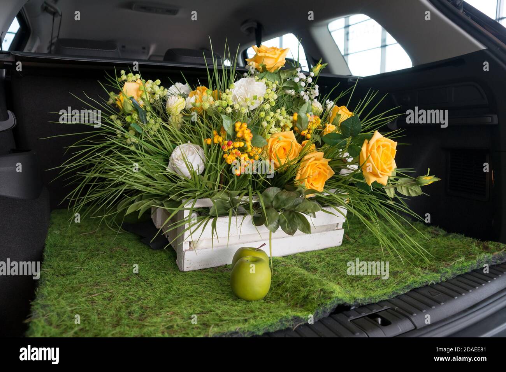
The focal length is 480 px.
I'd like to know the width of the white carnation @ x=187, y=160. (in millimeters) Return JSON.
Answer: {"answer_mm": 70}
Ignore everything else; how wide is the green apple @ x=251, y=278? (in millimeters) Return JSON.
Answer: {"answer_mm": 72}
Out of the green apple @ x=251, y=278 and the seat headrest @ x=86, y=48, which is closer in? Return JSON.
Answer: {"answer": "green apple"}
